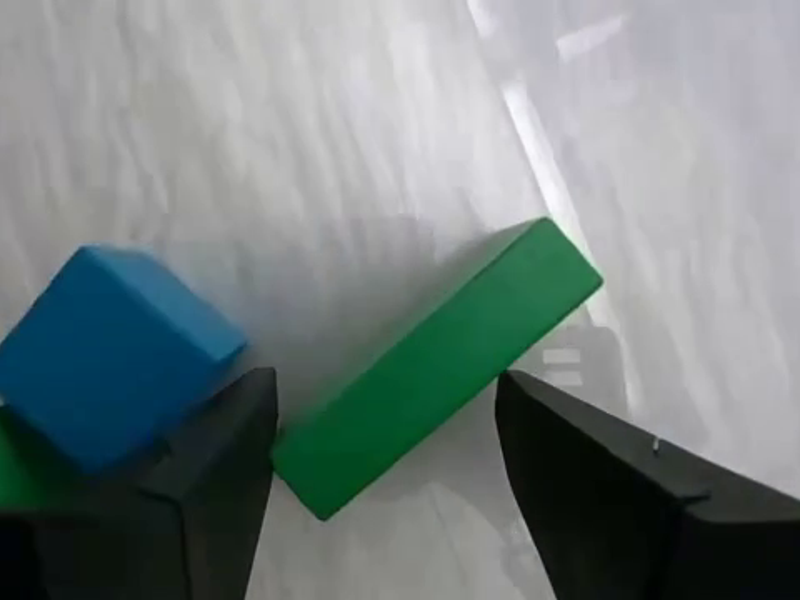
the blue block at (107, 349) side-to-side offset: 4.9 cm left.
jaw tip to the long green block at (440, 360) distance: 2.1 cm.
